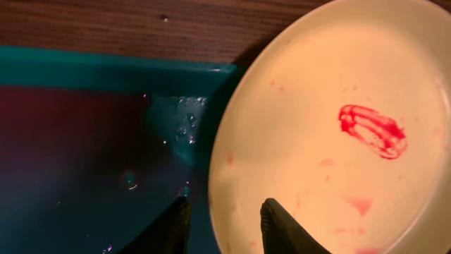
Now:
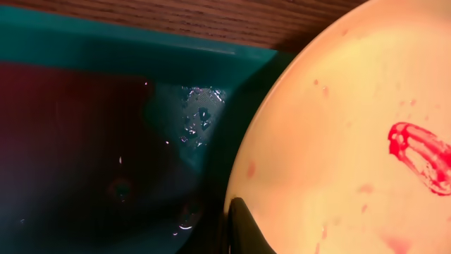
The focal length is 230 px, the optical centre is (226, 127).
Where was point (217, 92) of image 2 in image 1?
[200, 99]
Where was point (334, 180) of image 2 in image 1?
[299, 166]
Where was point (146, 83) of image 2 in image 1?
[144, 95]
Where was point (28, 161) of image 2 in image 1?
[59, 159]
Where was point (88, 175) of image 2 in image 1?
[104, 169]
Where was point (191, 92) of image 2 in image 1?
[180, 101]
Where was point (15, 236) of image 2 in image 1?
[53, 215]
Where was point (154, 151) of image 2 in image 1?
[153, 148]
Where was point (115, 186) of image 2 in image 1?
[124, 177]
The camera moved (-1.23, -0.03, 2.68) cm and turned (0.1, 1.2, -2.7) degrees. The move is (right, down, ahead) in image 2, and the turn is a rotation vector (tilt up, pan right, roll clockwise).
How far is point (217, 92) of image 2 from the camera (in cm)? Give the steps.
In image 1: (200, 99)
Lens distortion: small
Without the rotation = (200, 99) rotated by (-0.1, -1.2, 2.7) degrees = (196, 98)
Parallax in x = 196 - 217 = -21 px
Pixels from centre = 196 - 226 = -30 px
Depth = (focal length * move right - pixels from centre * move ahead) / parallax = (230 * (-1.23) - (-30) * 2.68) / (-21) = (-282.9 - (-80.4)) / (-21) = -202.5 / (-21) = 9.6 cm
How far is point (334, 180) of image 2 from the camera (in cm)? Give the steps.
In image 1: (299, 166)
Lens distortion: small
Without the rotation = (299, 166) rotated by (-0.1, -1.2, 2.7) degrees = (292, 169)
Parallax in x = 292 - 334 = -42 px
Pixels from centre = 292 - 226 = 66 px
Depth = (focal length * move right - pixels from centre * move ahead) / parallax = (230 * (-1.23) - 66 * 2.68) / (-42) = (-282.9 - 176.88) / (-42) = -459.78 / (-42) = 10.9 cm
